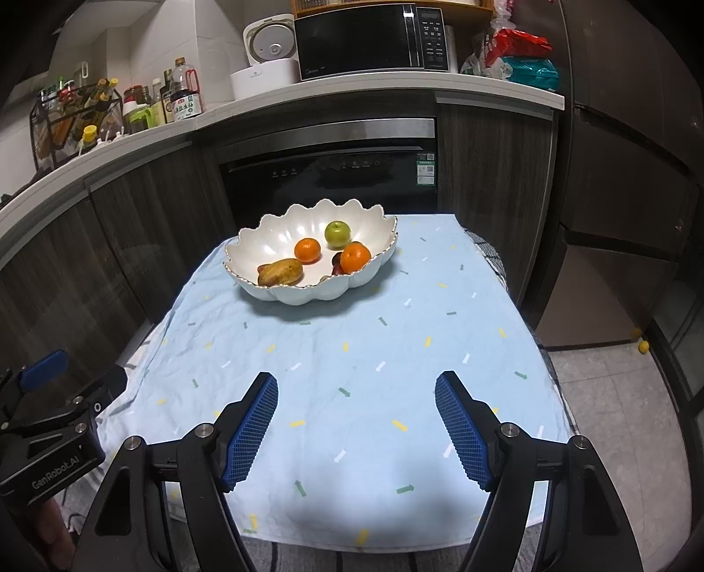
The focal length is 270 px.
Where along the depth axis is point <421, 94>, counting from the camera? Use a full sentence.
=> Relative to the camera, point <421, 94> sits at a depth of 18.4 inches.
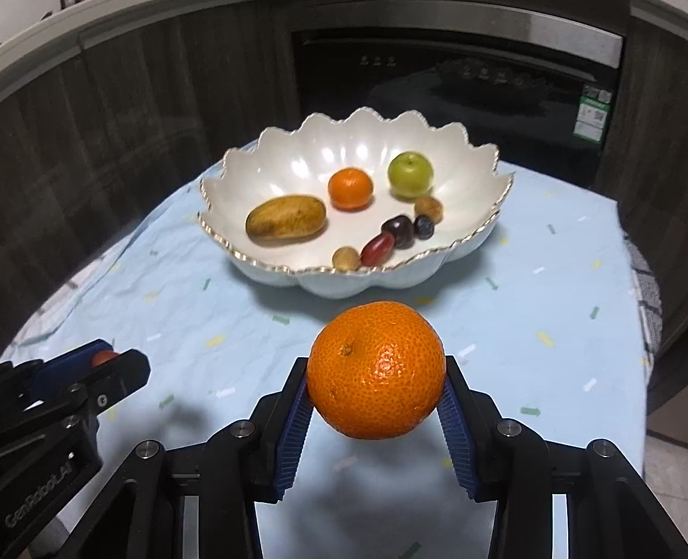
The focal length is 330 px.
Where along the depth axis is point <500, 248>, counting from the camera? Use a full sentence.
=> Relative to the camera, point <500, 248> sits at a depth of 11.1 inches.
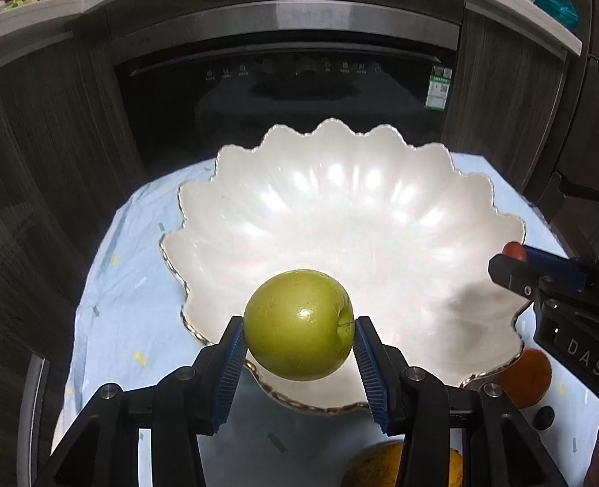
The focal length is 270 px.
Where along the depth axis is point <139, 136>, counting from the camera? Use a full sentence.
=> Relative to the camera, point <139, 136> sits at a depth of 16.4 inches.
